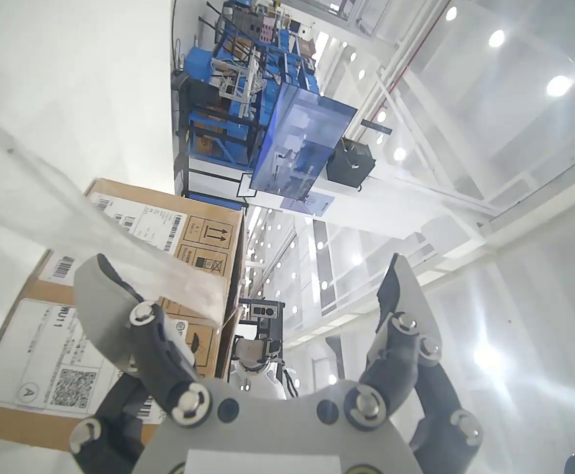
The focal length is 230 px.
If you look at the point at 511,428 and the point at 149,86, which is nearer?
the point at 149,86

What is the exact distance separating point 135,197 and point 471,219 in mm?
4867

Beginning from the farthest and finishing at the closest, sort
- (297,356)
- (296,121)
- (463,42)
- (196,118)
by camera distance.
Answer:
(297,356), (463,42), (196,118), (296,121)

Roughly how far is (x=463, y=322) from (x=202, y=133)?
4.94 metres

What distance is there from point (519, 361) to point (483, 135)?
3.41 metres

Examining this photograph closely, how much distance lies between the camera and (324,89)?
18.808ft

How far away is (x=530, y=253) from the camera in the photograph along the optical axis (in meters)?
3.29

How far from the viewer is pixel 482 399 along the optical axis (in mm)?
3277

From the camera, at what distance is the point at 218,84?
8.888ft

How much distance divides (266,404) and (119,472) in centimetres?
4.4

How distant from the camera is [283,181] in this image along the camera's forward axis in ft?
10.44

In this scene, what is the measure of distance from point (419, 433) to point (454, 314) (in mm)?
5044

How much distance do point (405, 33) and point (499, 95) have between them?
2372 millimetres

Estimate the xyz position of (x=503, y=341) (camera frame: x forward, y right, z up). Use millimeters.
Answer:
(3363, 3272, -1572)

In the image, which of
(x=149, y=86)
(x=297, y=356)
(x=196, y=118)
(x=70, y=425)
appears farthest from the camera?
(x=297, y=356)

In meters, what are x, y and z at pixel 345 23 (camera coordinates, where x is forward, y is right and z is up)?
(2.891, 0.723, 2.672)

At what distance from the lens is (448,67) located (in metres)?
3.94

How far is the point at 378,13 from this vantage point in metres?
2.97

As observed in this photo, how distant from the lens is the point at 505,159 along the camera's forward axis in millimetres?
3368

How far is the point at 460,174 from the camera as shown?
3.92 meters

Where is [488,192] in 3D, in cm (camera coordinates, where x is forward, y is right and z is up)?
(350.7, 304.1, 68.2)

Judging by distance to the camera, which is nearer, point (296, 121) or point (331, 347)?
point (296, 121)

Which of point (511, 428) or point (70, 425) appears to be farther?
point (511, 428)
